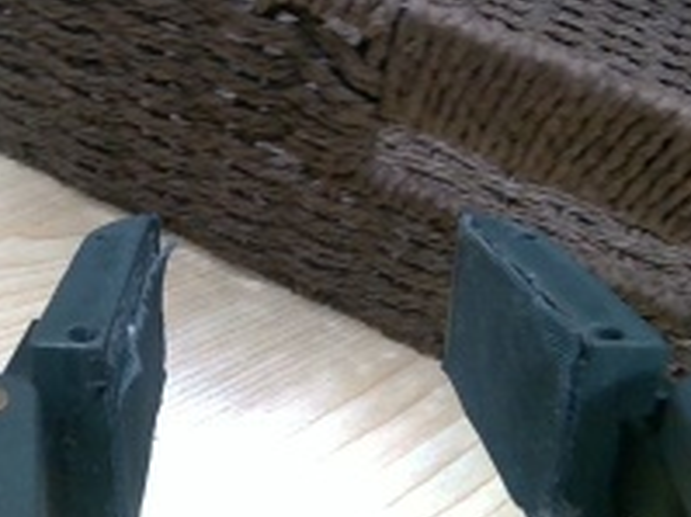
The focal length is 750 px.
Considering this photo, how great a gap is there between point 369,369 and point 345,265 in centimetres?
3.4

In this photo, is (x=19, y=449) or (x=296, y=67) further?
(x=296, y=67)

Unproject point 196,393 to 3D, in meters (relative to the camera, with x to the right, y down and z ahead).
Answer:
(-0.044, 0.040, 0.217)

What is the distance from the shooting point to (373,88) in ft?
0.57

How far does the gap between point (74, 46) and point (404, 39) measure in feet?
0.31

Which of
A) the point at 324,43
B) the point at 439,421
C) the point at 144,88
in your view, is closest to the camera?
the point at 324,43

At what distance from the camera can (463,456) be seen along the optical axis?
22.5 cm

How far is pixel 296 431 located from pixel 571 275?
14.3cm

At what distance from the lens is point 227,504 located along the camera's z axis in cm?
20.3

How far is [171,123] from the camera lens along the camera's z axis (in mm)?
204

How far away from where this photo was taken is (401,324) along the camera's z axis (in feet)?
0.77

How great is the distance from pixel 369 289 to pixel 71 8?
11.6 cm

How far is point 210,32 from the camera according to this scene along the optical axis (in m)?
0.18

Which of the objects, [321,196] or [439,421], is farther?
[439,421]

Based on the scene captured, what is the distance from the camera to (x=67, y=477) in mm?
73

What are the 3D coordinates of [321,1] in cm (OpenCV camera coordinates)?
(-0.5, -5.5, 16.0)

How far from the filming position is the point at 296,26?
16.8 centimetres

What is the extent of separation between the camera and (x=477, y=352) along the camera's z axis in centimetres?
9.7

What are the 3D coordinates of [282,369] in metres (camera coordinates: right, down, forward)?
(-0.019, 0.033, 0.227)

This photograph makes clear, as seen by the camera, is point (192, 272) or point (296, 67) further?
point (192, 272)

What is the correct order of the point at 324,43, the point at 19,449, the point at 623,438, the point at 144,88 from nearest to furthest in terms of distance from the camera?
the point at 19,449 → the point at 623,438 → the point at 324,43 → the point at 144,88

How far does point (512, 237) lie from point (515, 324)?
0.045ft

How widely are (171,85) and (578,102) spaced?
3.91 inches
